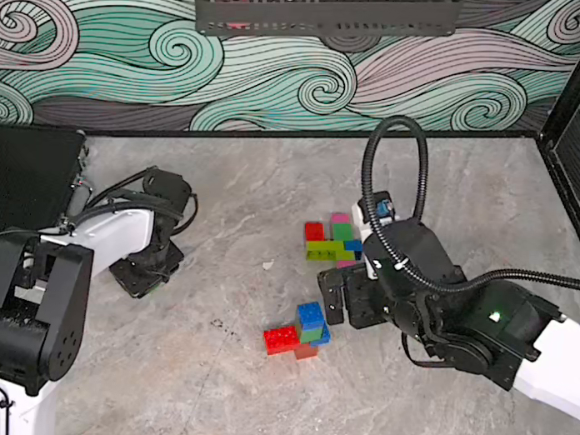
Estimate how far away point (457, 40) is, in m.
1.11
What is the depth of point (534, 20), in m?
1.08
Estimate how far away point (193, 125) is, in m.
1.27
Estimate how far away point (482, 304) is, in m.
0.54
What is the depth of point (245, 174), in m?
1.17
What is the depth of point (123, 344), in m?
0.94
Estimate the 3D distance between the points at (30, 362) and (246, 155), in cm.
72.4
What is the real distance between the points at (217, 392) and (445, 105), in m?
0.73
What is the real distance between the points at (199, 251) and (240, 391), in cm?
26.0
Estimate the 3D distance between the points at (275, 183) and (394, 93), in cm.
30.5
